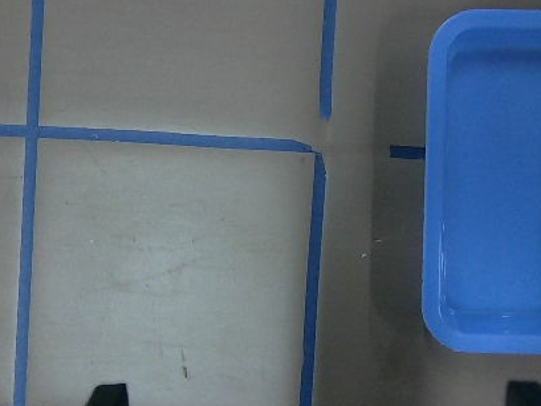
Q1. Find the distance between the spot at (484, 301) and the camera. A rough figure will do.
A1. 52 cm.

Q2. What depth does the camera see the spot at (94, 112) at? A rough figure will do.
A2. 51 cm.

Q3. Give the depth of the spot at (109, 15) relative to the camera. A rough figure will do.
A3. 50 cm.

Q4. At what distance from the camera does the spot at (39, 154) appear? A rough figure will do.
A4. 52 cm.

